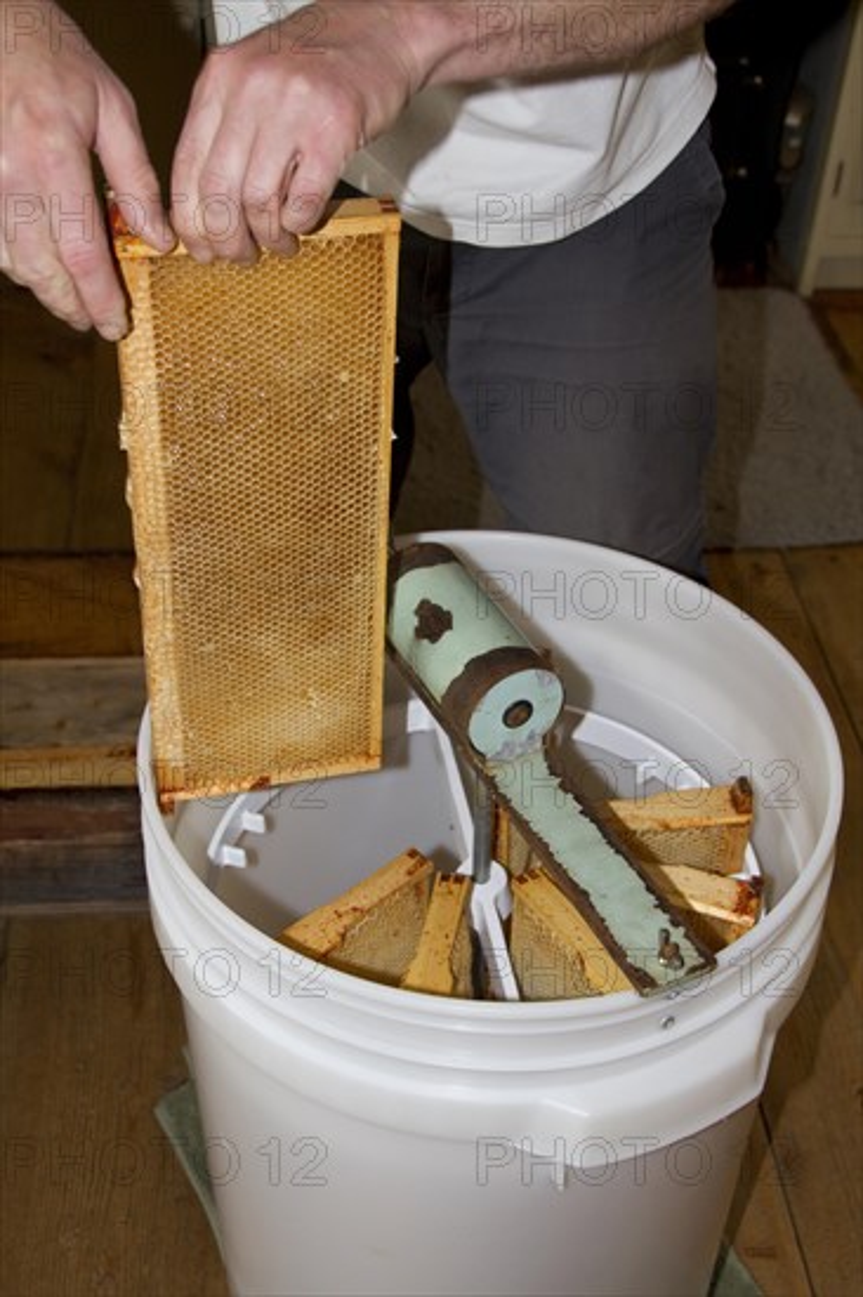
- I'd like to know the width of the comb piece in bucket located at (262,503). Reply in plain English.
- That'd be about 0.19 m.
- From the camera, how far is the comb piece in bucket located at (262,503)? Reply in plain English.
- About 1.74 m.
